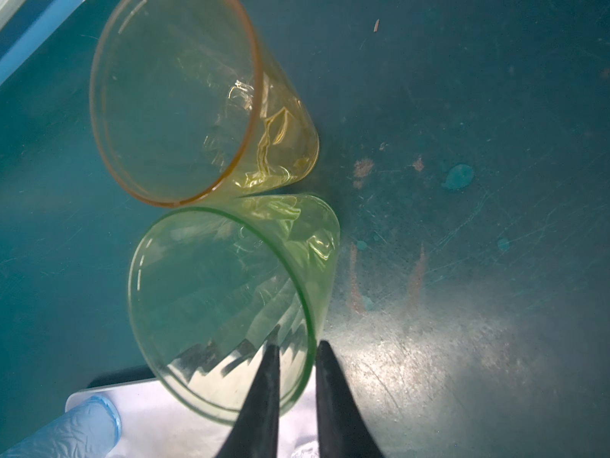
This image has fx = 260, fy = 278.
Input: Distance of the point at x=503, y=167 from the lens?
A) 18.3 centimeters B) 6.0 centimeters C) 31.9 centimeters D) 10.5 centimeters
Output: A
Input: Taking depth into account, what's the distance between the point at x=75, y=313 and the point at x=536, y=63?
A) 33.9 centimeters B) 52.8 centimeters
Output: B
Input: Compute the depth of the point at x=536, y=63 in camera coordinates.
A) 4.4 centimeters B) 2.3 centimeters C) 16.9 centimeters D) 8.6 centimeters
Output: C
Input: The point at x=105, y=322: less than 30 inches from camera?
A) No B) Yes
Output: B
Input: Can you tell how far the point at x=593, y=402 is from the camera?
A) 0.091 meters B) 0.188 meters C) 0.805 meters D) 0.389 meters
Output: B
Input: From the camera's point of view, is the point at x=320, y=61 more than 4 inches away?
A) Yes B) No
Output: A
